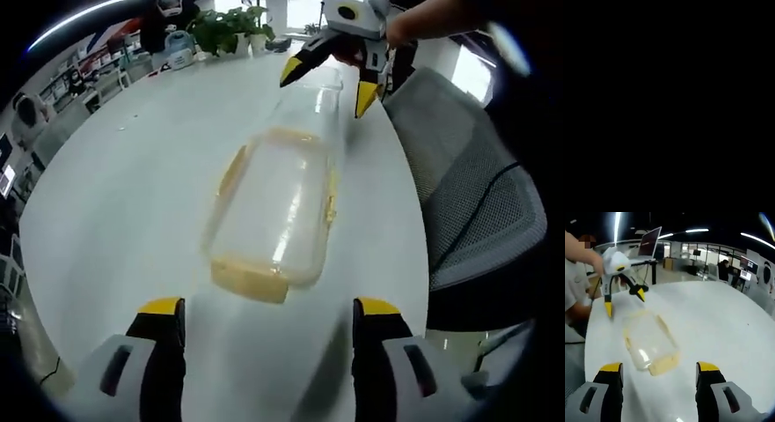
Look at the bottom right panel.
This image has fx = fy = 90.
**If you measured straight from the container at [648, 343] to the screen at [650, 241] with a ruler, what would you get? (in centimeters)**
63.5 centimeters

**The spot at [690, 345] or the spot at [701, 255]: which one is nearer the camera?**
the spot at [690, 345]

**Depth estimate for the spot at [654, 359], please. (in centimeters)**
18.1 centimeters

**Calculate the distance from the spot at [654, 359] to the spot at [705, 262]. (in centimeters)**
557.7 centimeters

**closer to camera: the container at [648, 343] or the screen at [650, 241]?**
the container

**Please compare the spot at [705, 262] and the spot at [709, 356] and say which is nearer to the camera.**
the spot at [709, 356]

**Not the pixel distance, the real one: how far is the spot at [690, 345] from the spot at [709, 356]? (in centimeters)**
5.6 centimeters

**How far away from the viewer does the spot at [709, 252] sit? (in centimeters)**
394.5 centimeters

